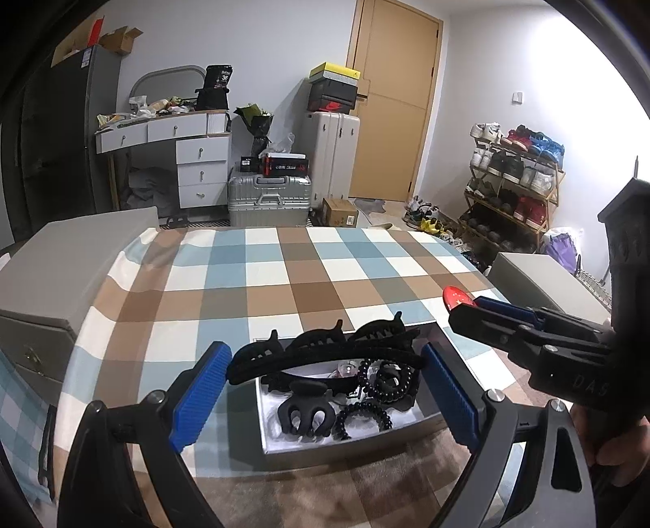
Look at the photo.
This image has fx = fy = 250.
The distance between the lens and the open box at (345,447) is 140 mm.
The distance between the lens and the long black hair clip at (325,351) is 106 mm.
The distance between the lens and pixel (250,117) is 1405 mm.
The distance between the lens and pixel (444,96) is 1742 mm.
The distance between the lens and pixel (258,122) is 1450 mm.
